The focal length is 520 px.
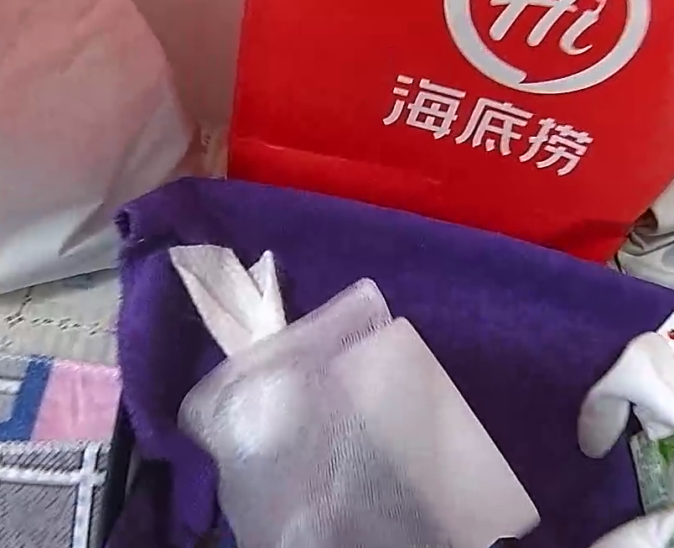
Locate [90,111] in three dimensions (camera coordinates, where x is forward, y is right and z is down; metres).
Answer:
(0.174, -0.091, -0.067)

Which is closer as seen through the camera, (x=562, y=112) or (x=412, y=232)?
(x=562, y=112)

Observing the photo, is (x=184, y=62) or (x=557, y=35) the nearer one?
(x=557, y=35)

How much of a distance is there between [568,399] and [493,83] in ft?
0.52

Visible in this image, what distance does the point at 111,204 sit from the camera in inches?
8.11

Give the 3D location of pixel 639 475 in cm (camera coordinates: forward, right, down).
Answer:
(21.5, 15.5, 9.3)

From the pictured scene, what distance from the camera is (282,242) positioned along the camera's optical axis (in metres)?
0.24

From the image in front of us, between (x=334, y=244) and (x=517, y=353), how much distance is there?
0.11m

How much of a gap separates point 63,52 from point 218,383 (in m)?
0.13

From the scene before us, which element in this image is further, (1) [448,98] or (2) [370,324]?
(1) [448,98]

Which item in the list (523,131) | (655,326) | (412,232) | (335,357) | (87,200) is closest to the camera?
(335,357)

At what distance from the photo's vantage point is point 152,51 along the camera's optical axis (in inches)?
7.84

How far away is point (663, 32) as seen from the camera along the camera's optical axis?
174mm

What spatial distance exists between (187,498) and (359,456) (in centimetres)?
6.3

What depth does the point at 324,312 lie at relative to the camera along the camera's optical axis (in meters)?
0.18

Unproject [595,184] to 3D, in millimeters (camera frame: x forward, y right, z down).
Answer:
(242, 130, -53)

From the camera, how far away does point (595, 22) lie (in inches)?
6.98

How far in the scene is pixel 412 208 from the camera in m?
0.26

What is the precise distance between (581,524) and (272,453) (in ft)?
0.48

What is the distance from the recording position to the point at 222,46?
0.23 meters

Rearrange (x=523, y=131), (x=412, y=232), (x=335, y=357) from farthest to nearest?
(x=412, y=232) > (x=523, y=131) > (x=335, y=357)

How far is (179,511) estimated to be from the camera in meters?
0.16

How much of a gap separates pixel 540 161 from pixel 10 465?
0.27m
